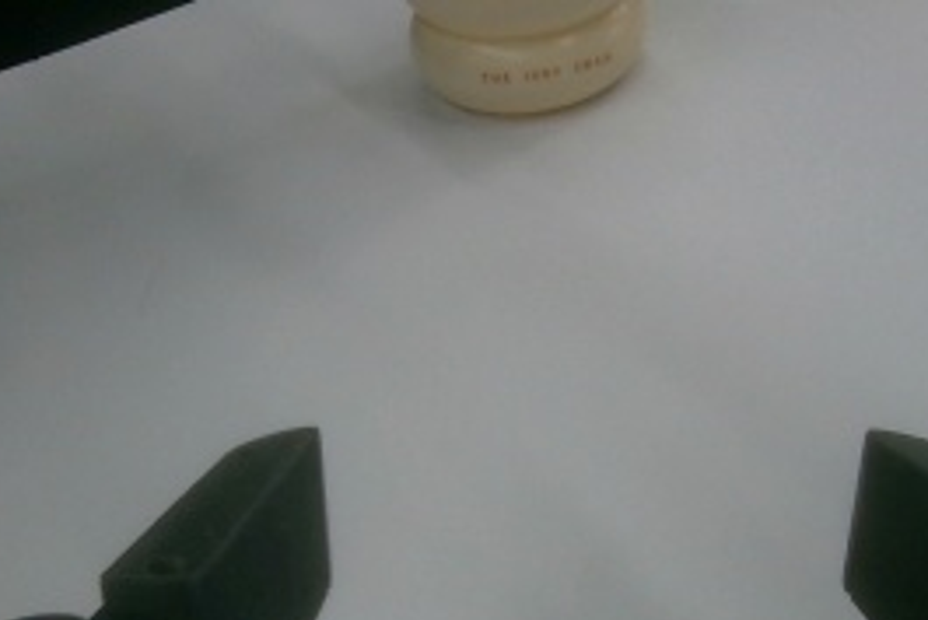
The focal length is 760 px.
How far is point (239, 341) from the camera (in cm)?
25.4
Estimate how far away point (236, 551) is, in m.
0.074
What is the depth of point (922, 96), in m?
0.298
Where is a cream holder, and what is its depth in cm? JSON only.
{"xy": [516, 57], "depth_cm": 29.7}
